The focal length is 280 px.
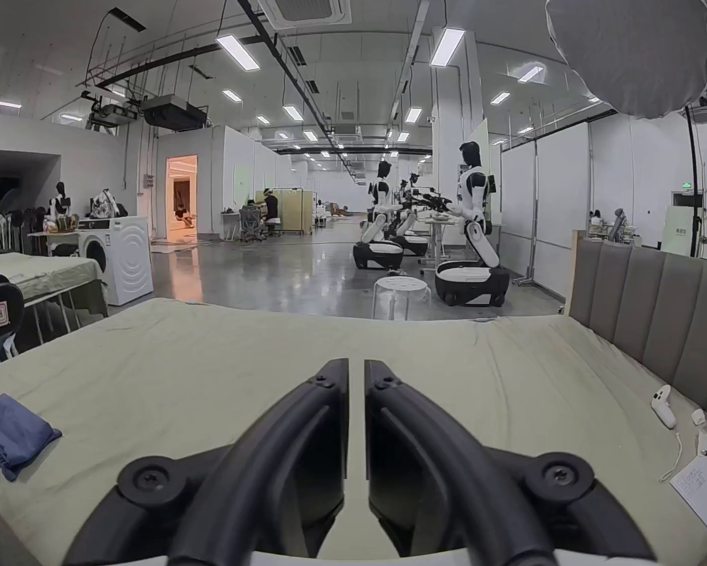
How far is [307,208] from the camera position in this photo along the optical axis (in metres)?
7.910

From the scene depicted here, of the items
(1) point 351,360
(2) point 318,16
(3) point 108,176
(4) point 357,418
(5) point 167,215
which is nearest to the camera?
(4) point 357,418

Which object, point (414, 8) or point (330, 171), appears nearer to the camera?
point (414, 8)

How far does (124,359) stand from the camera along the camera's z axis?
0.662m

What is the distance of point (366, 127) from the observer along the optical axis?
27.005 ft

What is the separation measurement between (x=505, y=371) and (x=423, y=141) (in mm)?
8642

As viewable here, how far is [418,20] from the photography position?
3.276 metres

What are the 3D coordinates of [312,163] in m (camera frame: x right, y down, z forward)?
(-1.243, -3.555, 7.889)

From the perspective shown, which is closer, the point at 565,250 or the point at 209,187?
the point at 565,250

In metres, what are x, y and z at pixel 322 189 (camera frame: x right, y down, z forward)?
(-0.913, -2.759, 8.019)

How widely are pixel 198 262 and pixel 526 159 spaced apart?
5.323m

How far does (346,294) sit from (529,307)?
75.89 inches

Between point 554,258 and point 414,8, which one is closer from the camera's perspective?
point 554,258

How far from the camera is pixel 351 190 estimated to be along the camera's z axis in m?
7.965

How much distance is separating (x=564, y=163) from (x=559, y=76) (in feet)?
21.214

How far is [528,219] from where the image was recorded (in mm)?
3118

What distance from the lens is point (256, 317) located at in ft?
3.665

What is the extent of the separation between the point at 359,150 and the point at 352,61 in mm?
2641

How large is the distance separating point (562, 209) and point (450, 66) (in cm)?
483.8

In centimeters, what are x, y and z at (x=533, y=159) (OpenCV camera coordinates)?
(225.8, -145.9, 282.6)

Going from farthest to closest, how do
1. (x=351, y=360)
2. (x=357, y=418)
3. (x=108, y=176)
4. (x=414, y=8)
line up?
1. (x=108, y=176)
2. (x=414, y=8)
3. (x=351, y=360)
4. (x=357, y=418)

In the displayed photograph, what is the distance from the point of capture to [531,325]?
3.259ft

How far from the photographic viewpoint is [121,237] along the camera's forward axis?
6.772 feet
